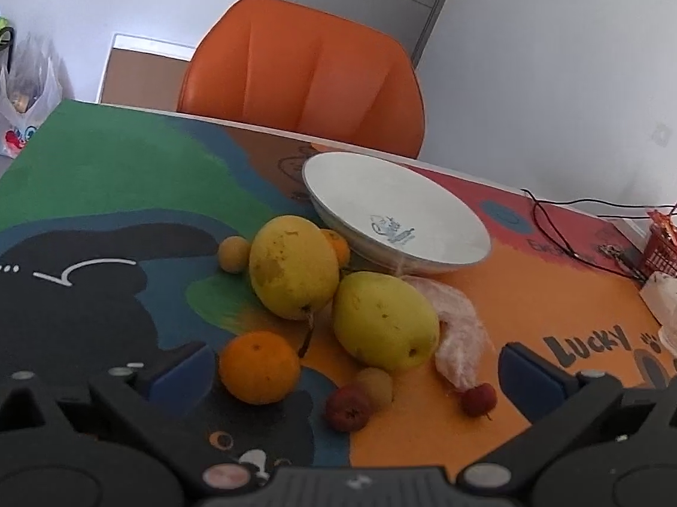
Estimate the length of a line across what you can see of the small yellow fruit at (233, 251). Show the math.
True size ≈ 2.7 cm
Opposite edges: (231, 273), (236, 236)
Size in the image = √((236 − 231)² + (273 − 236)²) = 37 px
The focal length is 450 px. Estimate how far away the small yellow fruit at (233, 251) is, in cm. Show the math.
Depth = focal length × true size ÷ size in the image = 450 × 2.7 ÷ 37 = 32.8 cm
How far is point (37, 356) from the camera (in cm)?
19.4
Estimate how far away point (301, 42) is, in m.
0.797
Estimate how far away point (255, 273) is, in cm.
28.5
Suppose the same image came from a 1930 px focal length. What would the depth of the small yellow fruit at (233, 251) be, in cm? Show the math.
Depth = focal length × true size ÷ size in the image = 1930 × 2.7 ÷ 37 = 140.8 cm
